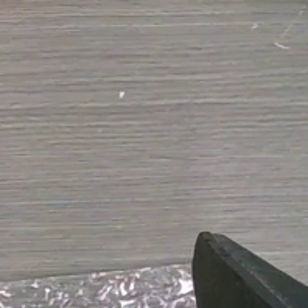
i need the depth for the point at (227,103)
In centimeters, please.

38.6

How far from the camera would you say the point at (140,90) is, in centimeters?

37.8

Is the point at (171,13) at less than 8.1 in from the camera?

no

